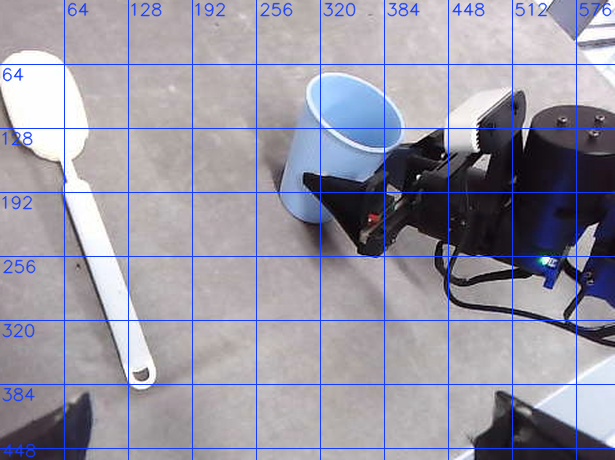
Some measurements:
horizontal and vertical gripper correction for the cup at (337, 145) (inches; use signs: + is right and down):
(1.3, -0.9)
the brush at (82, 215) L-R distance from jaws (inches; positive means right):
-5.9
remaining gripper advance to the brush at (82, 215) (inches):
11.9
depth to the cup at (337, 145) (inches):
17.0
